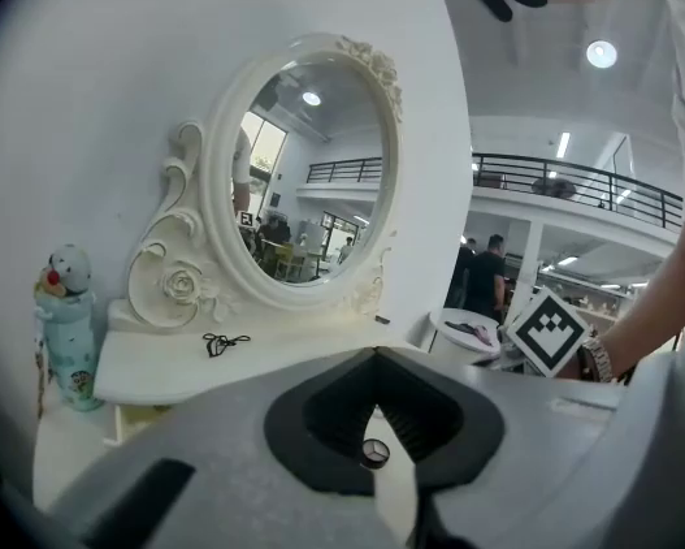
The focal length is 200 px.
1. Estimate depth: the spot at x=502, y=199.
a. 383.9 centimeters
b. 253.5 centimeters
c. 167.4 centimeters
b
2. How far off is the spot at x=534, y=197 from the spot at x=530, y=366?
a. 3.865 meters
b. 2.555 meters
a
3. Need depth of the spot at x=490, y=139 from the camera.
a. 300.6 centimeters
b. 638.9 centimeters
a
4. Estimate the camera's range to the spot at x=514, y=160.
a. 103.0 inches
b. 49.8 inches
a
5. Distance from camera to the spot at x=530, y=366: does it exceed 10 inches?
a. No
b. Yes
a
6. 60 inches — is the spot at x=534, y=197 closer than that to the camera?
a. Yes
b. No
b
